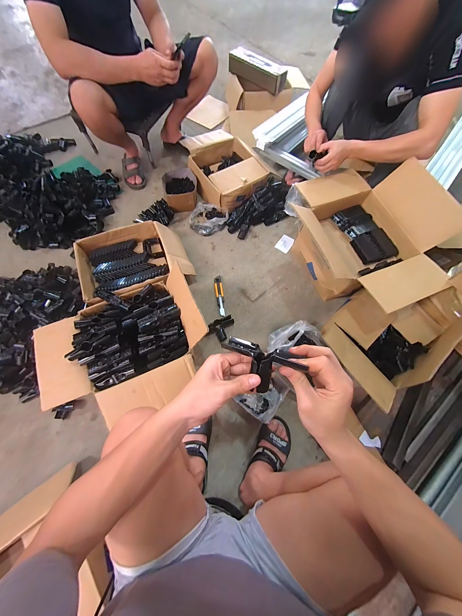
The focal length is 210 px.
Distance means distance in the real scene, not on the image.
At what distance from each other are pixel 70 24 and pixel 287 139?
0.967 meters

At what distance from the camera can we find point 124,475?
0.278 meters

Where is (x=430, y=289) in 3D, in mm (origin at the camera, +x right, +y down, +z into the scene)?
(608, -56, 652)

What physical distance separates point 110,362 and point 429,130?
4.011ft

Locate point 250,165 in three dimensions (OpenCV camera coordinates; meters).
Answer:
(0.093, -0.693, 1.042)

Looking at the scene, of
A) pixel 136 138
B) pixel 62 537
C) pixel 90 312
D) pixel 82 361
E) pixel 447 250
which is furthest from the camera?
pixel 136 138

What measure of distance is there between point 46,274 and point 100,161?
83.4 centimetres

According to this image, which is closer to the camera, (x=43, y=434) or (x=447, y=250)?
(x=43, y=434)

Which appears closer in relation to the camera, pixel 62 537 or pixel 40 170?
pixel 62 537

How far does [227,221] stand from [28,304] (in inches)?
34.45

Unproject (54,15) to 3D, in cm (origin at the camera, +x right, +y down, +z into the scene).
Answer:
(-56.9, -94.6, 69.0)

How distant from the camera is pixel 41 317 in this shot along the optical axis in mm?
745

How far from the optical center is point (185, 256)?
3.053 feet

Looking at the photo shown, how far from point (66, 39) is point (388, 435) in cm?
174.0

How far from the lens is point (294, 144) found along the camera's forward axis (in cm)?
113.7

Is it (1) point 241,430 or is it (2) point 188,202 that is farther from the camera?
(2) point 188,202

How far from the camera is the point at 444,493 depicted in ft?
2.084

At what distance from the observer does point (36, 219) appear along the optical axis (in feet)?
3.135

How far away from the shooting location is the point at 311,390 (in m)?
0.294

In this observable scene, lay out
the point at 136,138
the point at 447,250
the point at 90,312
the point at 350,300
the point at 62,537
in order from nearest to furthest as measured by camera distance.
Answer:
the point at 62,537, the point at 90,312, the point at 350,300, the point at 447,250, the point at 136,138

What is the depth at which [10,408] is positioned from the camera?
0.718 m

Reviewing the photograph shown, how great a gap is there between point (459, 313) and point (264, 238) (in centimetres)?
76.4

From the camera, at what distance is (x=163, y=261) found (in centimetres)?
95.4
